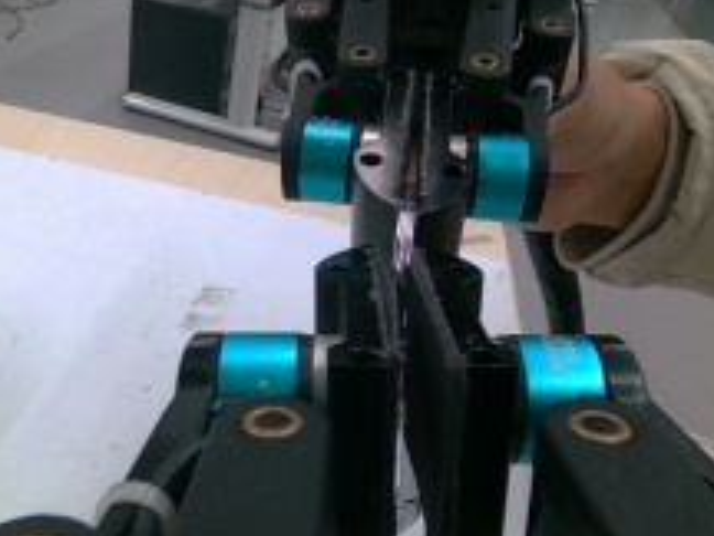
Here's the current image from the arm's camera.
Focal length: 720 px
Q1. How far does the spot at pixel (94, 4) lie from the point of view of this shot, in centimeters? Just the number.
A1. 303.6

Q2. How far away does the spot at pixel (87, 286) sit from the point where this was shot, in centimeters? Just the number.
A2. 45.1

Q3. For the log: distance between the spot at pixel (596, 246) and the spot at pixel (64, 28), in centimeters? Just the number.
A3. 288.1

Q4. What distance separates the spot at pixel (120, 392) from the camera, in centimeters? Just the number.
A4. 38.3

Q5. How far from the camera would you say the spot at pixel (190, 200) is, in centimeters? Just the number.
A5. 56.7

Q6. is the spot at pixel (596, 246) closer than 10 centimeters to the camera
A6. No.

